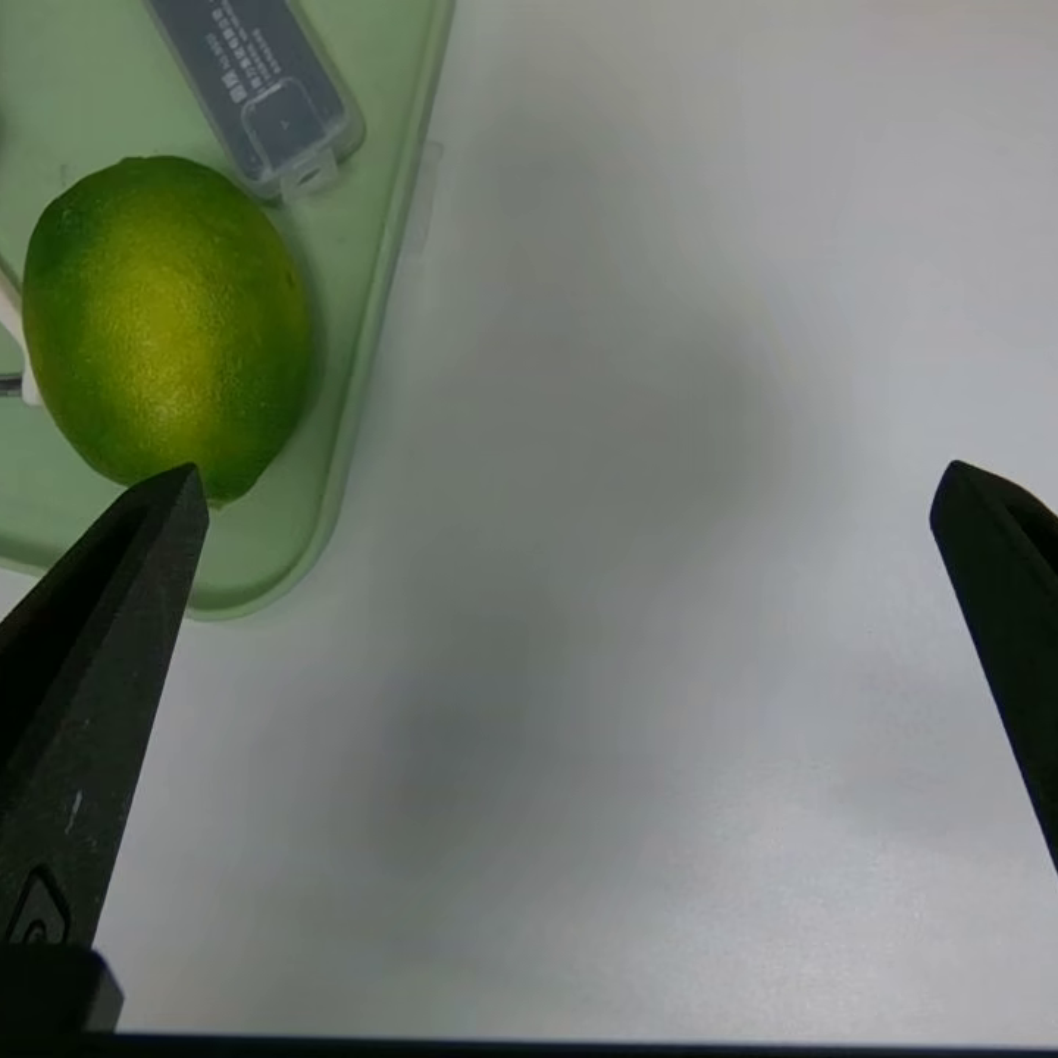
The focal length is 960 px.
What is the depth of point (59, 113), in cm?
27.9
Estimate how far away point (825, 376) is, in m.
0.238
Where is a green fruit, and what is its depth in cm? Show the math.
Location: (165, 296)
Opposite edges: (25, 331), (310, 331)
Apparent span = 310 - 25 = 285 px
True span ~ 6.4 cm
Distance from the camera = focal length * true span / apparent span = 960 * 6.4 / 285 = 21.6 cm
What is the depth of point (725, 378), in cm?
24.3
